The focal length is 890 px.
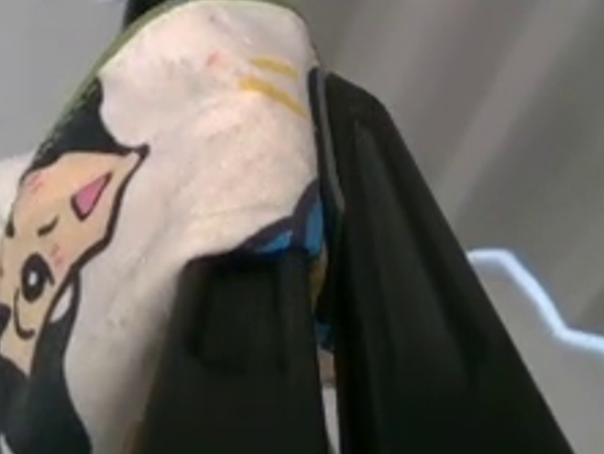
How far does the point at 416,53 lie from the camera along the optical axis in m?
1.34

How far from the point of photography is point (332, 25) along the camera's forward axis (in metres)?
1.41

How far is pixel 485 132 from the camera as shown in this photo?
4.359 feet

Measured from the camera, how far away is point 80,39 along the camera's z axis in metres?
1.51

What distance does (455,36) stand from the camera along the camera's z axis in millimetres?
1284

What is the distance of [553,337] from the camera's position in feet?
4.67

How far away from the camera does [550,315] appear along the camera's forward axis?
1436mm

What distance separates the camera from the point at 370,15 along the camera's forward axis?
1.36m

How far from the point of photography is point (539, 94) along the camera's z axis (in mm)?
1238
